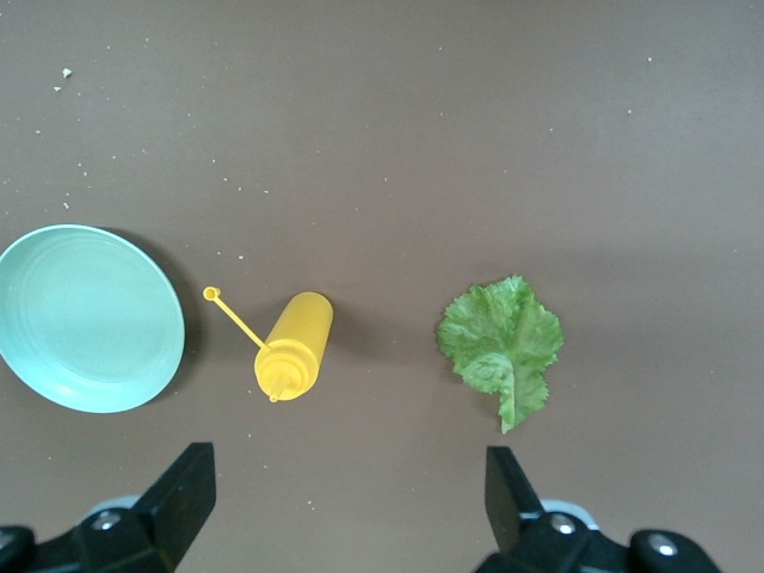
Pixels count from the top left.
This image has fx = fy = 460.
Question: If the arm is centered on the yellow bottle at pixel (288,361) and needs to be centered on the green lettuce leaf, does it move right or left in the camera view?
Answer: Right.

Question: If a reach ended at the yellow bottle at pixel (288,361) instead of the green lettuce leaf, which way must the arm go to fix it, right or left?
Answer: Right.

Question: Suppose the right side of the image were blacked out. Would the mint green plate at pixel (93,333) be hidden?
Answer: No.

